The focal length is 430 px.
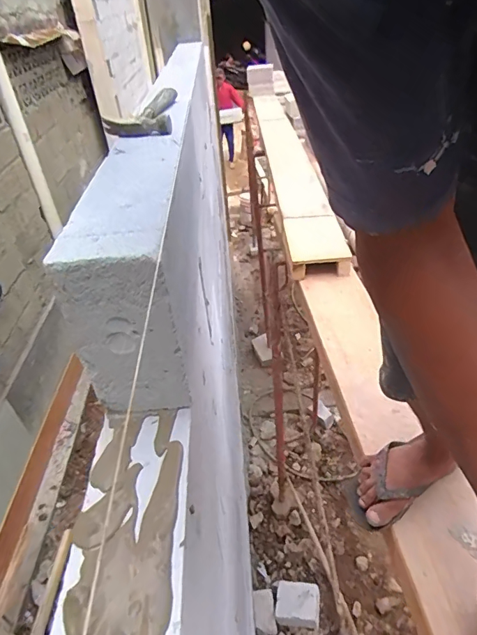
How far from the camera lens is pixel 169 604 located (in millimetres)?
330

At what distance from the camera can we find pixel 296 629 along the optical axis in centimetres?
189.9

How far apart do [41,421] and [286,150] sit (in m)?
2.105

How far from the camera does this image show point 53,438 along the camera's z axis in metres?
2.662

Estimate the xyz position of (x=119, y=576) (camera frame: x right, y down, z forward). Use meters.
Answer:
(-0.095, 0.207, 0.344)

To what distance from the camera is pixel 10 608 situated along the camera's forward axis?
198.4 cm

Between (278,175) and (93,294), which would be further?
(278,175)

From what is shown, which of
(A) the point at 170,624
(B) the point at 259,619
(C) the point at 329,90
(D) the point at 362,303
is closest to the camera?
(C) the point at 329,90

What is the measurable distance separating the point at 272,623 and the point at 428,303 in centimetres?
213.7

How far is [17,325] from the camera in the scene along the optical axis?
2.530m

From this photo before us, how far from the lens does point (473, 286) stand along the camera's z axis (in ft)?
0.958

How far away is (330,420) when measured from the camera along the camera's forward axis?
2.754m

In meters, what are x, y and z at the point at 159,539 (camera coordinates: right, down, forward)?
(-0.068, 0.192, 0.370)

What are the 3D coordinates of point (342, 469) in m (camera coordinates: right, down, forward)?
(0.598, 0.880, 2.481)

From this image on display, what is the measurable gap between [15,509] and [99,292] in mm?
2331

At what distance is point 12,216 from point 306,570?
253.6cm

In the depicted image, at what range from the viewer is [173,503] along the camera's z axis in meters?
0.396

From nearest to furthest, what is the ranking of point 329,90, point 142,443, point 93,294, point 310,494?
point 329,90
point 93,294
point 142,443
point 310,494

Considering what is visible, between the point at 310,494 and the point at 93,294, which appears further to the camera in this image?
the point at 310,494

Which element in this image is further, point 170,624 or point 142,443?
point 142,443

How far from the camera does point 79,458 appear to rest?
2.688m

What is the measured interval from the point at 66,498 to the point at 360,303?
7.182 feet

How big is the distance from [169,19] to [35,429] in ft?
7.237
